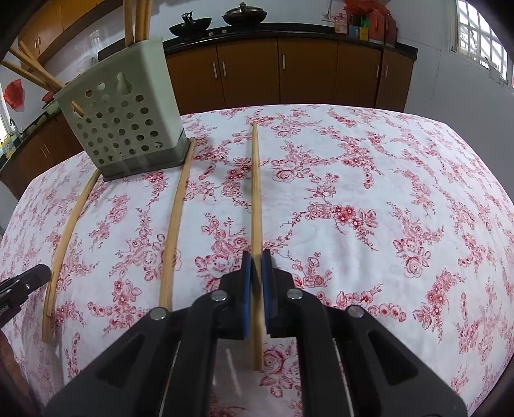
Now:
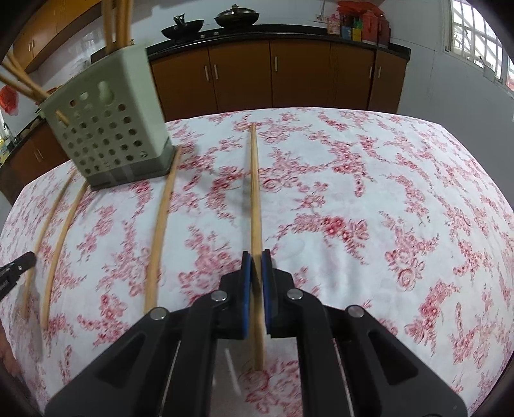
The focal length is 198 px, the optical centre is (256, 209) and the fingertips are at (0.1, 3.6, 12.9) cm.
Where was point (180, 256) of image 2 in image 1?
[196, 241]
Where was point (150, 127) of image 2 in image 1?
[167, 118]
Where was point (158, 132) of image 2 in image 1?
[174, 123]
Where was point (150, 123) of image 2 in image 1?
[166, 114]
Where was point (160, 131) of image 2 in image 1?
[176, 123]
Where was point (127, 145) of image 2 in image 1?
[143, 135]
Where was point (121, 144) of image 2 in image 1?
[137, 134]
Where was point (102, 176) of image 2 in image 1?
[116, 166]
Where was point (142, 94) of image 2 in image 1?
[159, 86]
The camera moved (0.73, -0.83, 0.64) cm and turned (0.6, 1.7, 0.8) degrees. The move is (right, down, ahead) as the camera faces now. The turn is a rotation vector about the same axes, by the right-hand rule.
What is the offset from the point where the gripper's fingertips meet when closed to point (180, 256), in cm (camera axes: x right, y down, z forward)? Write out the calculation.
In image 1: (196, 241)
Lens distortion: too large to triangulate
Estimated depth ≈ 13.7 cm
Right of the camera ≈ -5.7 cm
Down from the camera ≈ 3.5 cm
Offset = (right, down, depth) - fingertips = (-5.7, 3.5, 13.7) - (0.1, 3.6, 12.9) = (-5.8, -0.1, 0.8) cm
Between the fingers? no
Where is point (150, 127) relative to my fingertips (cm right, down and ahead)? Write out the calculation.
In image 1: (167, 118)
Lens distortion: too large to triangulate
Estimated depth ≈ 16.2 cm
Right of the camera ≈ -10.4 cm
Down from the camera ≈ -8.0 cm
Offset = (right, down, depth) - fingertips = (-10.4, -8.0, 16.2) - (0.1, 3.6, 12.9) = (-10.5, -11.6, 3.3) cm
Between the fingers? no
